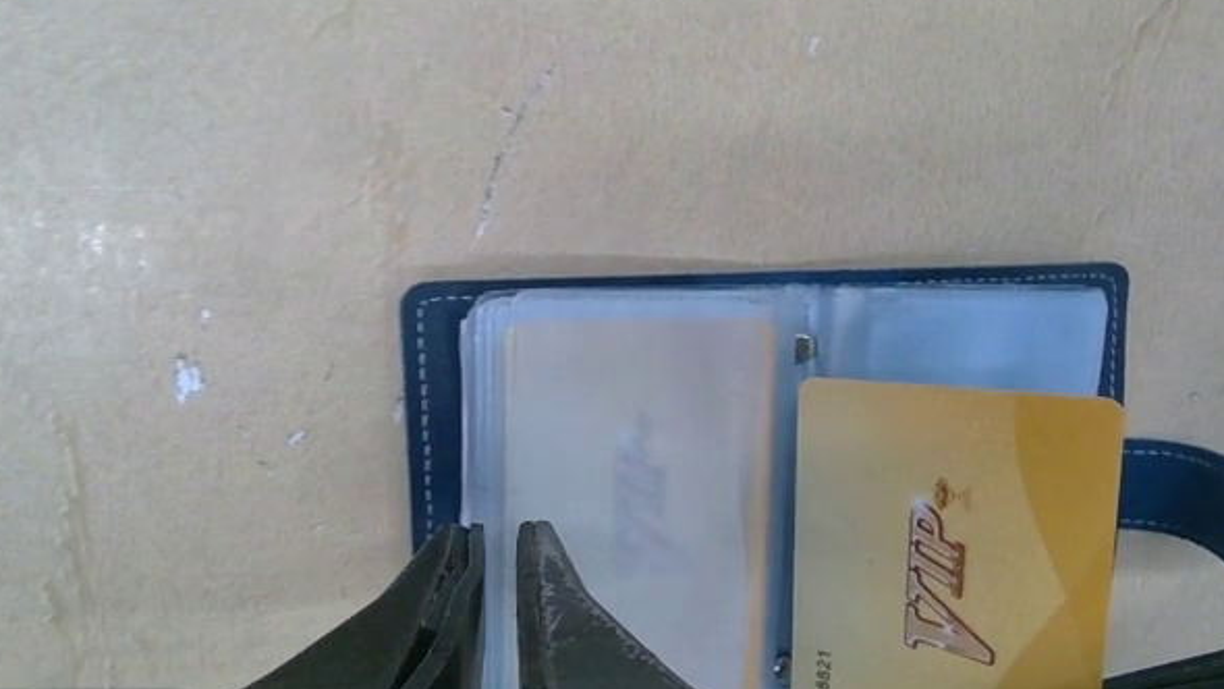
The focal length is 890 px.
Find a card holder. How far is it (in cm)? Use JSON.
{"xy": [646, 368], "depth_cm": 17.3}
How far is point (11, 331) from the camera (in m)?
0.161
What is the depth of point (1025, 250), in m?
0.193
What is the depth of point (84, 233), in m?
0.160
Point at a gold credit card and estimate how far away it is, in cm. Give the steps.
Location: (957, 478)
Opposite edges: (796, 547), (1113, 559)
Apparent span = √((1113 − 796)² + (559 − 547)²) = 317 px
Physical span ≈ 5.3 cm
Distance from the camera = focal length × physical span ÷ apparent span = 890 × 5.3 ÷ 317 = 14.9 cm
